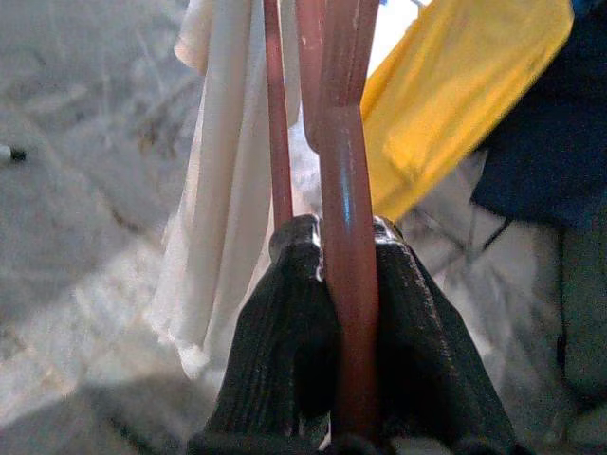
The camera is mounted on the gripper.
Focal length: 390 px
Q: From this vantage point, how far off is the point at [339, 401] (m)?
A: 0.061 m
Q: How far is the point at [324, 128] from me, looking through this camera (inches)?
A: 2.7 in
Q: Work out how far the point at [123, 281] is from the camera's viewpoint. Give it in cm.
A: 79.5 cm
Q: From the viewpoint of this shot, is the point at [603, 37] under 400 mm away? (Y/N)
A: N
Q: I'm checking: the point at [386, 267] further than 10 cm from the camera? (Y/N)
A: N
